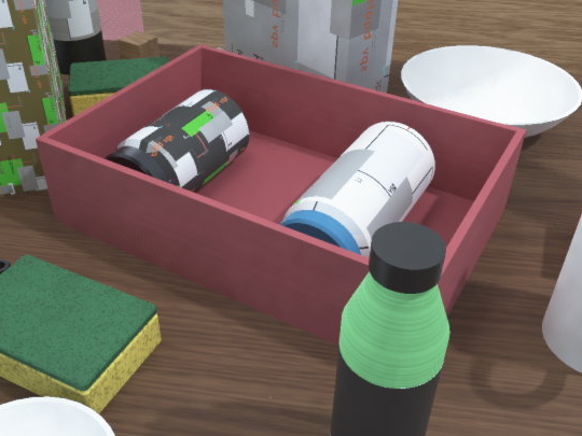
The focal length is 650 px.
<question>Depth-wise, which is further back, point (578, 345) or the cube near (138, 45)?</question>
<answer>The cube near (138, 45)</answer>
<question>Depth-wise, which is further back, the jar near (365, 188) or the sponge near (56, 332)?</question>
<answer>The jar</answer>
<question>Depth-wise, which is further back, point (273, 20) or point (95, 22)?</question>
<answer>Point (95, 22)</answer>
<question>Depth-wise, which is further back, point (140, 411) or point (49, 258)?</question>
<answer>Point (49, 258)</answer>
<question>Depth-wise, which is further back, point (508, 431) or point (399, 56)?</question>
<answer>Point (399, 56)</answer>
